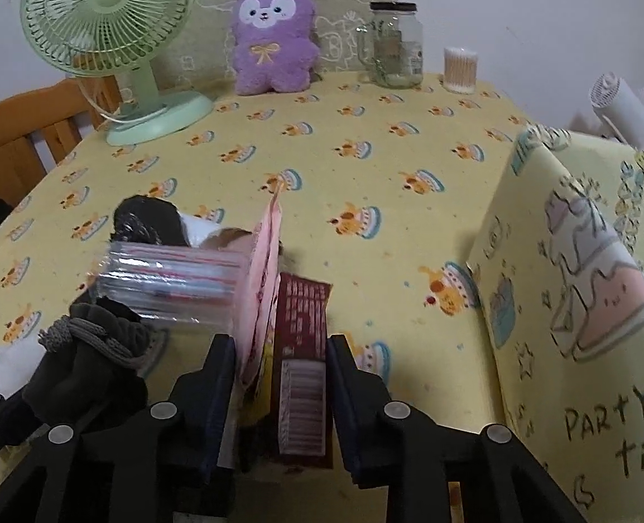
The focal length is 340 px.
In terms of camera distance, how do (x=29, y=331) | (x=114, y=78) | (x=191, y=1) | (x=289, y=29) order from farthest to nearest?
1. (x=114, y=78)
2. (x=289, y=29)
3. (x=191, y=1)
4. (x=29, y=331)

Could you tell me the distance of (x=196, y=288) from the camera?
0.164 m

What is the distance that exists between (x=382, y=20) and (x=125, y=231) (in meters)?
0.458

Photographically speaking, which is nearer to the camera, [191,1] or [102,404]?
[102,404]

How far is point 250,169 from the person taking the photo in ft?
1.003

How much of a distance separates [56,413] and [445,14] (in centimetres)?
71.6

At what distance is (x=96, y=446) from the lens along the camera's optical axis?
5.7 cm

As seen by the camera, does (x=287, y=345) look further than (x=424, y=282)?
No

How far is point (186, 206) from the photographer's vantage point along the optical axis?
0.884ft

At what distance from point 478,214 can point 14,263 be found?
41.1cm

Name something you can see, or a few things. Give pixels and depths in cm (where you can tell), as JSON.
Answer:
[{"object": "pink packet", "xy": [262, 299], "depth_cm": 12.1}, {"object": "dark red sachet", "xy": [301, 360], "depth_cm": 10.7}, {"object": "yellow printed bag", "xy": [605, 321]}]

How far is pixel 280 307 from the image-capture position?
118 millimetres

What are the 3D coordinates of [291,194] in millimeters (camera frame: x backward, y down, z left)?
(-270, -53, 24)

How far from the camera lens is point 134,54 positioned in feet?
1.027

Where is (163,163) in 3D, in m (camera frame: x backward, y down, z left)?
(-0.336, -0.108, 0.171)

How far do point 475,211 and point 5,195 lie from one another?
1.096 metres

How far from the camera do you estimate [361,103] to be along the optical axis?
0.425m

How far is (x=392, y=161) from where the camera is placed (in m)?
0.303
